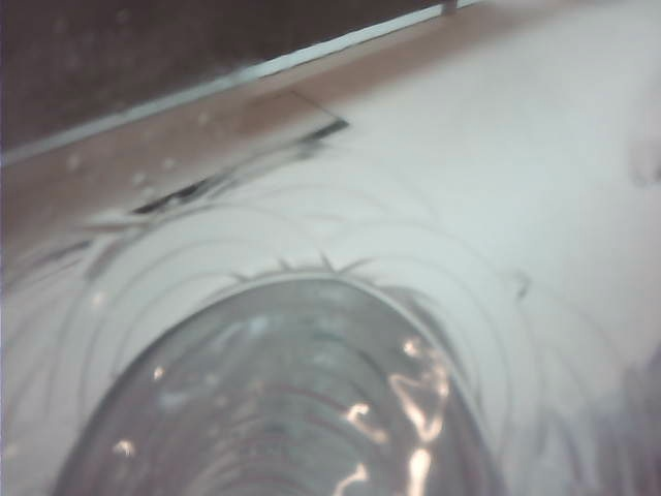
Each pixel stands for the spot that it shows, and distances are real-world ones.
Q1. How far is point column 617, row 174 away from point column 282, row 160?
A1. 28.0 cm

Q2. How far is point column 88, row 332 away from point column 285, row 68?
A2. 37.6 cm

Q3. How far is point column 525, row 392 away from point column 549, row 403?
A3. 1.3 cm

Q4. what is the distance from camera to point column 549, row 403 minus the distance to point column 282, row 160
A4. -16.6 cm

